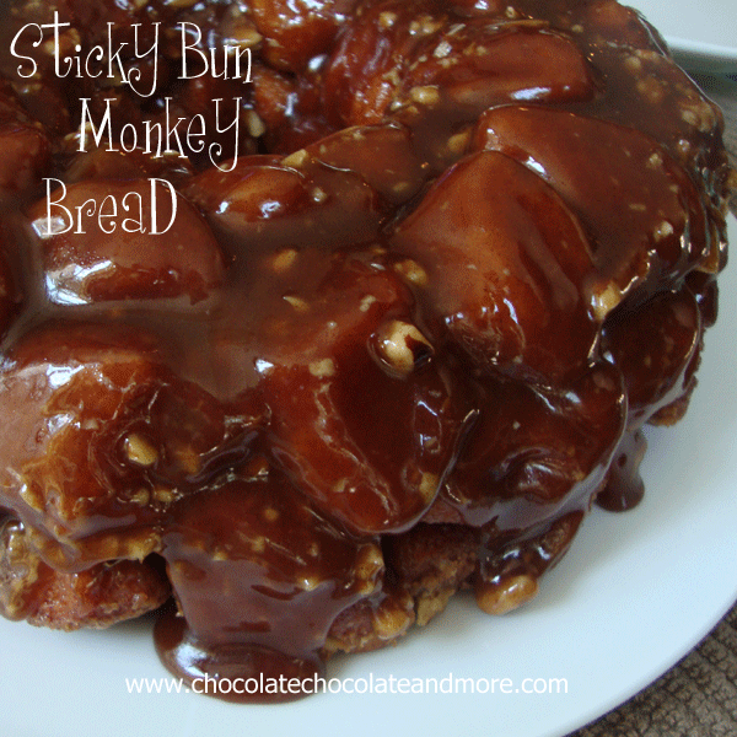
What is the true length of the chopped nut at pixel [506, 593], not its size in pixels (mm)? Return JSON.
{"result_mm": 12}
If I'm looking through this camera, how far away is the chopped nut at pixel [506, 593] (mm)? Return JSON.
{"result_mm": 256}
